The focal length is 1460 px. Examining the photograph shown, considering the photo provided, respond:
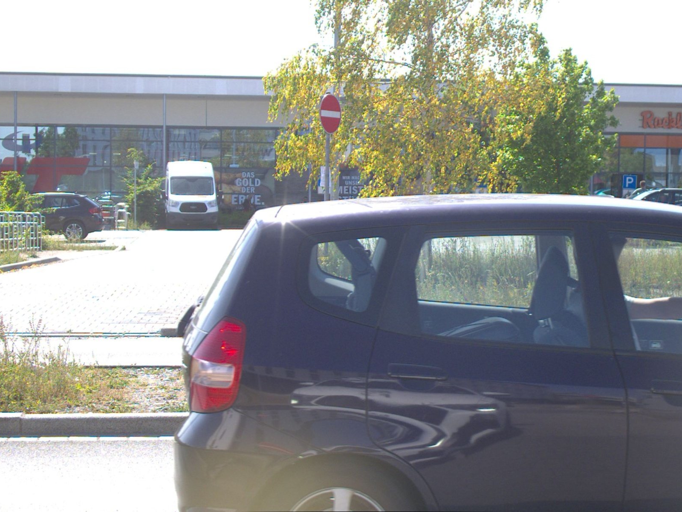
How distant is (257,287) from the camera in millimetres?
6401

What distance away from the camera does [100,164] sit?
68.0m

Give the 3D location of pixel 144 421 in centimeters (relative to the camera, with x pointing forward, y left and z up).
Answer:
(512, 69, -58)

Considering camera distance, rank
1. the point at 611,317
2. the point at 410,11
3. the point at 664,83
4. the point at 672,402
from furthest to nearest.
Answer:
the point at 664,83 > the point at 410,11 > the point at 611,317 > the point at 672,402

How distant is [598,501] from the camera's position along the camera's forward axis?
501 centimetres

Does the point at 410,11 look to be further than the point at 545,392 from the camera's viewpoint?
Yes

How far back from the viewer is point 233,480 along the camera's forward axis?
506cm

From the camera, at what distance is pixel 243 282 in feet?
17.1

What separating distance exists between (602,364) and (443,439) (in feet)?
2.28

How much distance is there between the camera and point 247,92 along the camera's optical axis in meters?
64.0

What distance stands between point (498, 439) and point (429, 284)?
3.65ft

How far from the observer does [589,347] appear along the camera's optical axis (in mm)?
6361

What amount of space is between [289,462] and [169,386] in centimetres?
50

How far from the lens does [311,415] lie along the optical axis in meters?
5.07

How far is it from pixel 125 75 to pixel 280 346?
58.5 meters

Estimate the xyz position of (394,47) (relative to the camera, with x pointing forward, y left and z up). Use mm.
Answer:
(25061, -929, 3562)

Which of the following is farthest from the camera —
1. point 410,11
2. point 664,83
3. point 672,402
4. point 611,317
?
point 664,83

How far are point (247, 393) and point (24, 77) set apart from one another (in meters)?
60.0

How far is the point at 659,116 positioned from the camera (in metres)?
70.2

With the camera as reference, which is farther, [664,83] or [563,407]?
[664,83]

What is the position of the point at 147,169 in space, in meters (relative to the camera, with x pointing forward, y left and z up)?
(68.24, 9.03, 4.01)

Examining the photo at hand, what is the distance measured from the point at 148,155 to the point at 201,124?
9.51 ft

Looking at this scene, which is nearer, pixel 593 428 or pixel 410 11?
pixel 593 428
